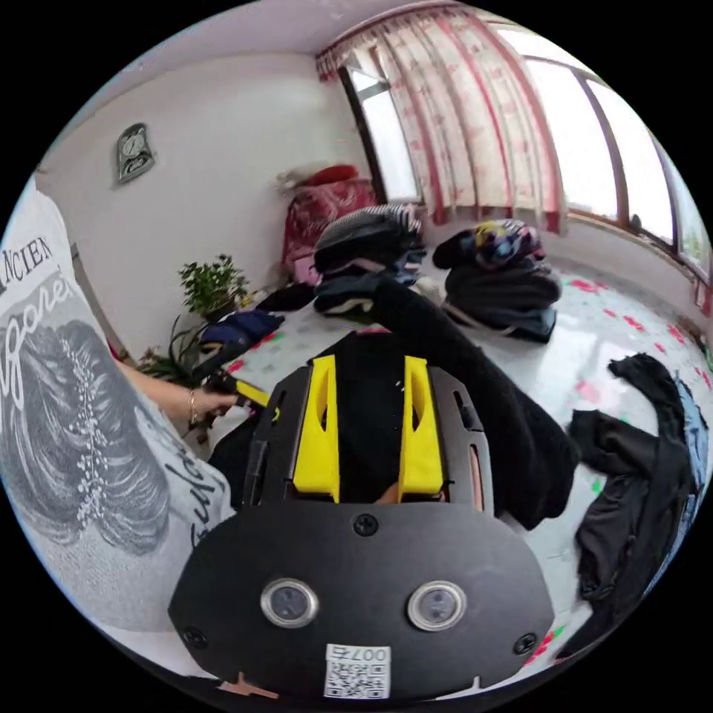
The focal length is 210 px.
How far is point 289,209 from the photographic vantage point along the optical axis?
157.2 cm

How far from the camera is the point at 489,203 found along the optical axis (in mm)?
1157

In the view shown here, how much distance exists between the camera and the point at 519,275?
1.701 feet

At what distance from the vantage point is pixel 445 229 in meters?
1.65

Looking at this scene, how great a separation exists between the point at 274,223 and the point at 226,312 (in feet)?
3.56

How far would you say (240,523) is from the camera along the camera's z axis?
0.04 m

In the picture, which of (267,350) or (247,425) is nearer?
(247,425)

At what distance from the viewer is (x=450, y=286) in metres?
0.71

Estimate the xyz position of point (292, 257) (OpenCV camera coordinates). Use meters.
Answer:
(-0.533, -0.885, 1.565)

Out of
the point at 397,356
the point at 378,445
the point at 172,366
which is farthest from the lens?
the point at 172,366

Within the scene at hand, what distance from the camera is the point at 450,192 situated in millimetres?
1368

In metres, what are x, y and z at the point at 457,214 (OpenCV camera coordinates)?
(0.905, -1.334, 1.453)

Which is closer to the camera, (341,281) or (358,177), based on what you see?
(341,281)

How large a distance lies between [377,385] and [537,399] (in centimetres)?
43.1

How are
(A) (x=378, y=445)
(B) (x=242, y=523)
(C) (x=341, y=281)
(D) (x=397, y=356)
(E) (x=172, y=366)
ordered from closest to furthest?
(B) (x=242, y=523), (A) (x=378, y=445), (D) (x=397, y=356), (C) (x=341, y=281), (E) (x=172, y=366)

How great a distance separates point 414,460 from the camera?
0.213ft

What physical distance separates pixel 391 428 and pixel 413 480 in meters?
0.39

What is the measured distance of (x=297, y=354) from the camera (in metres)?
0.83

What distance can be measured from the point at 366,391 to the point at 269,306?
1113 millimetres

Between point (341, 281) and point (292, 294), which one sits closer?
point (341, 281)

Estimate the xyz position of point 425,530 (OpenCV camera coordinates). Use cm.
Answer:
(1.8, 4.3, 4.1)

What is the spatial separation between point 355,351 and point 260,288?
62.76 inches

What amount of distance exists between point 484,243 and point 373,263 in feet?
1.39
